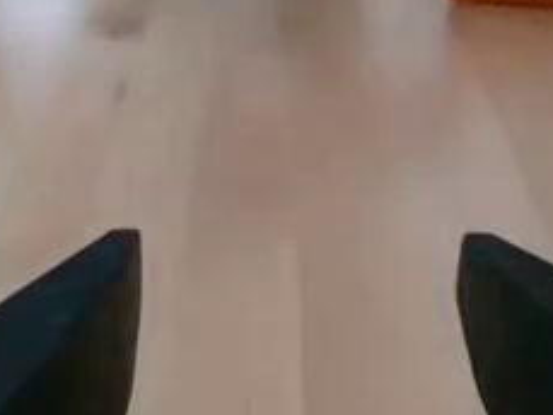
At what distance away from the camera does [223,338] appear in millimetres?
279

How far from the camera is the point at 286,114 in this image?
0.389 metres

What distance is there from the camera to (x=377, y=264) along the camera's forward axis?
294 millimetres

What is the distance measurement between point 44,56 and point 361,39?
0.211 m

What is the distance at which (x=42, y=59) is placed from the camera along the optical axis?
502 millimetres

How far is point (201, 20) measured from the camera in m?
0.500

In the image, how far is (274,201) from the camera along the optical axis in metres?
0.336

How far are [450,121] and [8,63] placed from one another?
11.95 inches

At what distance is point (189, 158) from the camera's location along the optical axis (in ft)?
1.233

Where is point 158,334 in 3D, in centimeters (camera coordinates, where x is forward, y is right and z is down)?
(28.7, -4.3, 4.5)

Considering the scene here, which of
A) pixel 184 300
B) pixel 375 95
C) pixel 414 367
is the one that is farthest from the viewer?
pixel 375 95

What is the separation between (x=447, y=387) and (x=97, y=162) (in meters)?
0.214

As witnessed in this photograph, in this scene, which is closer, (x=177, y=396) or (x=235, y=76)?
(x=177, y=396)

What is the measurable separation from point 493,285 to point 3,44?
0.504 metres

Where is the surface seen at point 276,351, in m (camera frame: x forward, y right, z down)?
(0.270, 0.000, 0.048)

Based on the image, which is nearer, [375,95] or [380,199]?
[380,199]

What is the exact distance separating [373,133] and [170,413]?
165 mm

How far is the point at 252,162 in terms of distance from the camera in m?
0.361

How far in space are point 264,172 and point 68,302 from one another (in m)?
0.274

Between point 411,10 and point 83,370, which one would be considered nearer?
point 83,370

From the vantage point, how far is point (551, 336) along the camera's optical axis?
0.083 metres

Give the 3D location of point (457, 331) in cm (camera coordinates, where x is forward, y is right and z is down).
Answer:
(26.3, 5.8, 4.0)

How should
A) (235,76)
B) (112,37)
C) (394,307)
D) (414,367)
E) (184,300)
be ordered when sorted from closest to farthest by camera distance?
(414,367) → (394,307) → (184,300) → (235,76) → (112,37)
